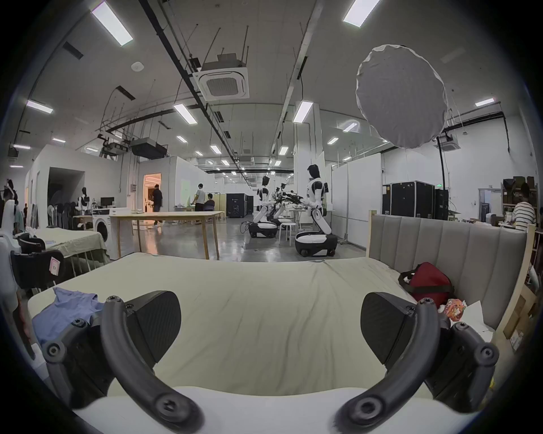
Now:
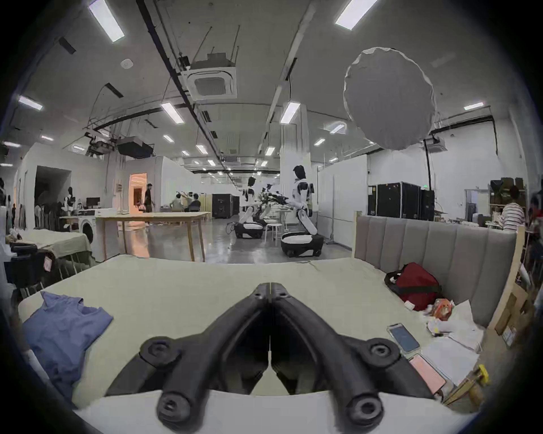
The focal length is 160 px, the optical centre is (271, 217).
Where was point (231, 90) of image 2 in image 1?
[243, 90]
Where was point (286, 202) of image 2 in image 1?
[300, 201]
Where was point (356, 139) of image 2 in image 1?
[369, 138]
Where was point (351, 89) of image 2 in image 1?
[363, 87]
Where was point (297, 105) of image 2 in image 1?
[309, 104]
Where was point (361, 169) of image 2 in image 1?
[376, 167]
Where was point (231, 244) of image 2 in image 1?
[245, 243]
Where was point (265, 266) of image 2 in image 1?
[279, 264]
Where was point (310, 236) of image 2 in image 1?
[324, 236]
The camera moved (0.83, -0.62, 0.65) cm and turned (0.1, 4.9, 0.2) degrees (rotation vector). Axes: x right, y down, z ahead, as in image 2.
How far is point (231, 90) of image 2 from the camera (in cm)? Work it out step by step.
In image 1: (243, 90)
Lens distortion: too large to triangulate
Depth by eye ≈ 258.8 cm
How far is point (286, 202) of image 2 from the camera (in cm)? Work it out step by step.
In image 1: (300, 201)
Lens distortion: small
Without the rotation = (300, 201) rotated by (-0.1, -4.9, -0.2) degrees = (286, 201)
Parallax in y = 201 − 202 = -1 px, too small to triangulate
Depth by eye ≈ 244.3 cm
